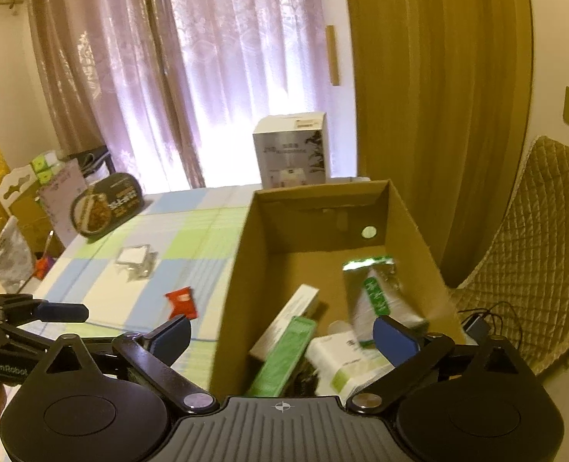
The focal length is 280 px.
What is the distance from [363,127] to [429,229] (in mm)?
371

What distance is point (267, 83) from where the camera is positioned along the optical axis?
133.0 cm

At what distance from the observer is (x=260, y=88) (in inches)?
53.02

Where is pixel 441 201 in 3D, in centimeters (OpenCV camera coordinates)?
(43.9, -8.8, 71.9)

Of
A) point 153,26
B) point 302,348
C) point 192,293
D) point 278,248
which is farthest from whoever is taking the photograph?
point 153,26

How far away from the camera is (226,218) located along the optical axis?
0.628 metres

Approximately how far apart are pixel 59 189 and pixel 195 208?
38.10 inches

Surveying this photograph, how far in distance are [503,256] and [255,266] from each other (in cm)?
67.7

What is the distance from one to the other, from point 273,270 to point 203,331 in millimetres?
152

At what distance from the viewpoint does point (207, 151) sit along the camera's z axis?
1.539 metres

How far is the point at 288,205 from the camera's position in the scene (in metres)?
0.448

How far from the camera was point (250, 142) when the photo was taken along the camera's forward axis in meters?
1.531

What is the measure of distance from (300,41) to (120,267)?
1.240m

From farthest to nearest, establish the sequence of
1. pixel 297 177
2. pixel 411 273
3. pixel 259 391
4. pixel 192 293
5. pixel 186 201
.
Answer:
pixel 186 201
pixel 297 177
pixel 192 293
pixel 411 273
pixel 259 391

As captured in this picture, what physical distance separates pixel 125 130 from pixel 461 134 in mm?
1681

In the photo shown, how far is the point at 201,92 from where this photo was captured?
1368 millimetres

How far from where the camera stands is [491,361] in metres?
0.064

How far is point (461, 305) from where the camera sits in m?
0.708

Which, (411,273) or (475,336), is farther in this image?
(475,336)

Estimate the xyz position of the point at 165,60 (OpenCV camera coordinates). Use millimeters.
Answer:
(-606, -894, 1207)

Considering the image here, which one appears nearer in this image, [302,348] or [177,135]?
[302,348]

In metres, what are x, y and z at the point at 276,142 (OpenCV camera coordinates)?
(-0.014, -0.167, 0.525)

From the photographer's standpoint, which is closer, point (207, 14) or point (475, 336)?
point (475, 336)
